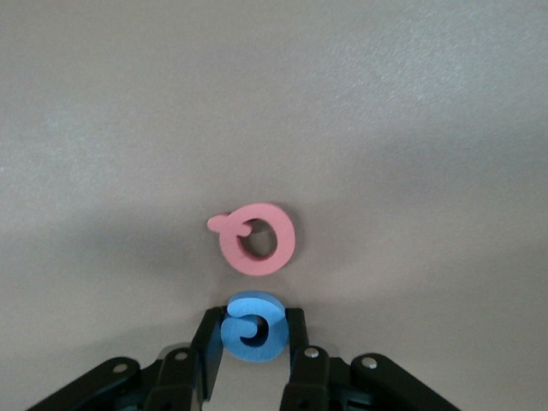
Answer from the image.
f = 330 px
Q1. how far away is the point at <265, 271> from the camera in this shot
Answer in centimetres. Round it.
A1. The camera is 15cm from the point at <265, 271>.

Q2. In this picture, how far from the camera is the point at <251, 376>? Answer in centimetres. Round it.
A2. Close to 16cm.

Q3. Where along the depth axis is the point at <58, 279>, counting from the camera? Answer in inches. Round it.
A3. That's 6in.

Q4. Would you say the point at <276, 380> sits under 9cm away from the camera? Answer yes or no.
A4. No

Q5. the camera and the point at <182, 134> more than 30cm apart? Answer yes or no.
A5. No

